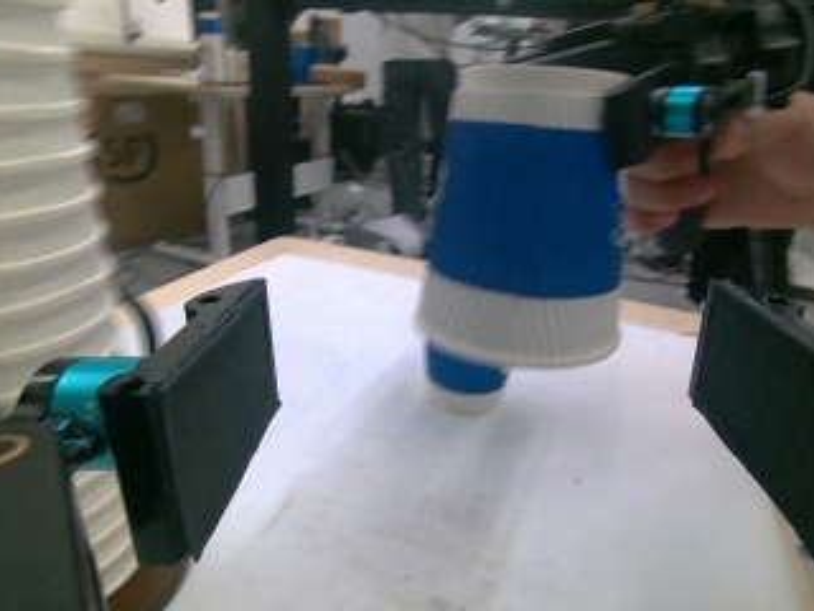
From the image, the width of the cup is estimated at 2.6 inches.
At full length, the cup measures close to 3.9 inches.
